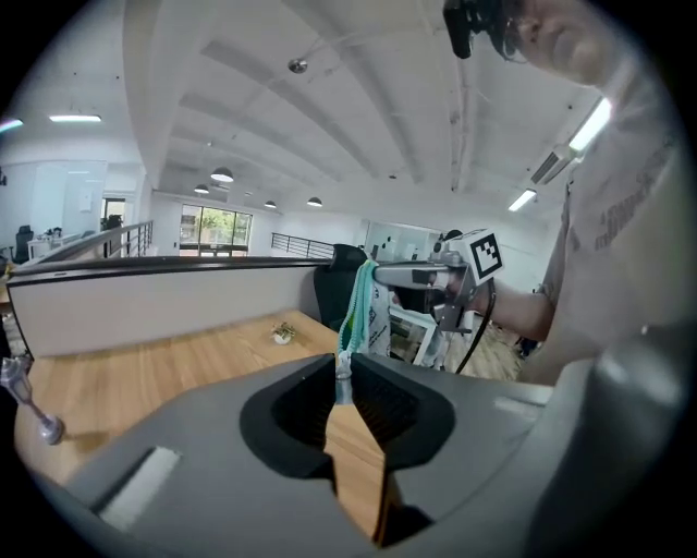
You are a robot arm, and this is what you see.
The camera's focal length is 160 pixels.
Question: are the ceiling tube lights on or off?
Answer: On

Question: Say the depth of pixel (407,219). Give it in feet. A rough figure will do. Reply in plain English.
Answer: Maybe 17 feet.

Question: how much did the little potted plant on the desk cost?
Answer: Can't tell from the photo

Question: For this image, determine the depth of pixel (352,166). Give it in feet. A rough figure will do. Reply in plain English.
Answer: Approximately 16 feet.

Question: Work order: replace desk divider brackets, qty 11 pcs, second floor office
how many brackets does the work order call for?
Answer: 11 pcs

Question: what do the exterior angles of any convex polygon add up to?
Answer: They always add up to 360 degrees, taking one at each vertex.

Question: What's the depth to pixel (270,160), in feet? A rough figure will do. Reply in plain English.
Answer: Estimated at 15 feet.

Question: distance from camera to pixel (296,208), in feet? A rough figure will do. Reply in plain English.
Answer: I'd say 22 feet.

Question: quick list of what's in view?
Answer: Wooden desk, small plant, divider, black chair, person, gripper with a black-and-white marker, teal strands, ceiling lights, railing, window

